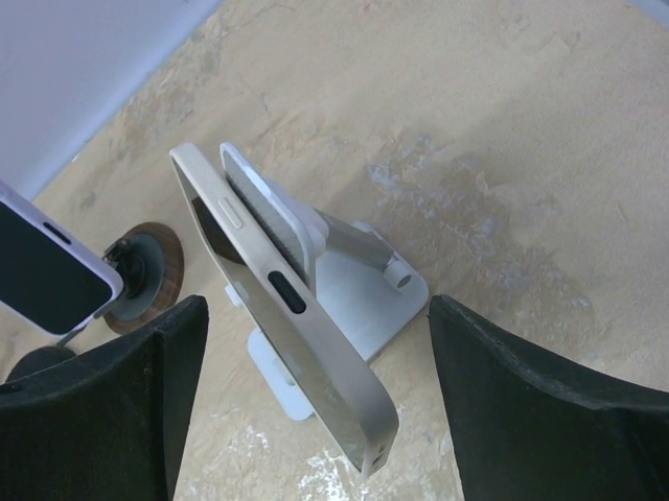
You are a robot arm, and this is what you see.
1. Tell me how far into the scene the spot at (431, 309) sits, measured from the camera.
Around 5.9 in
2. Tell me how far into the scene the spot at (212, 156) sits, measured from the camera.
Around 14.2 in
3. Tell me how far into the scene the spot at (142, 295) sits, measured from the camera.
Around 13.4 in
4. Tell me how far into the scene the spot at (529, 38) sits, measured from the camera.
Around 10.2 in
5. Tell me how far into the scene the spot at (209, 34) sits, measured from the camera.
Around 16.0 in
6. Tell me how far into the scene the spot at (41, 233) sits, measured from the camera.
Around 10.3 in
